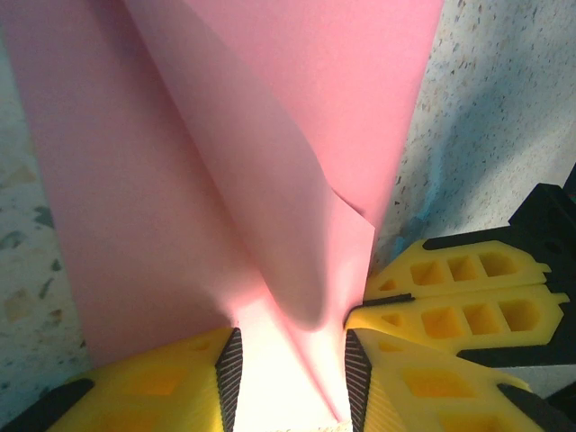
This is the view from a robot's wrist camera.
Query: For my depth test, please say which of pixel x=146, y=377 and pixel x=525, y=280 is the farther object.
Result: pixel x=525, y=280
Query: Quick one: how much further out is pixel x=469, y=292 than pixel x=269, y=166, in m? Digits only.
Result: 0.047
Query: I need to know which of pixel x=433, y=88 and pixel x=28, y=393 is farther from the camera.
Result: pixel x=433, y=88
